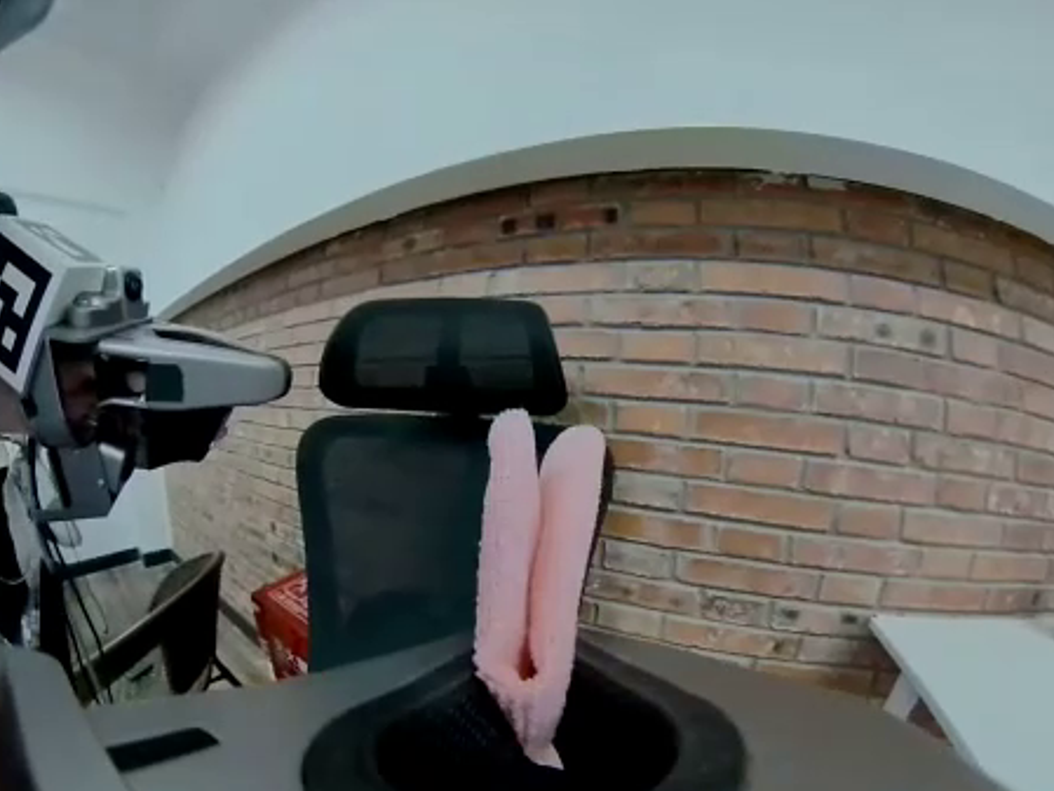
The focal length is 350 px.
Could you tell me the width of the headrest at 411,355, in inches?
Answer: approximately 7.1 inches
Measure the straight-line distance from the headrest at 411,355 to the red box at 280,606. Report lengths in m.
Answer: approximately 0.722 metres
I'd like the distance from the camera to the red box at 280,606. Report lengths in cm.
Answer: approximately 71.3 centimetres
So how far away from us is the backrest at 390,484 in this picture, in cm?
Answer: approximately 57.2 centimetres
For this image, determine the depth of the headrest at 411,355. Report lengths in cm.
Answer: approximately 51.4 centimetres
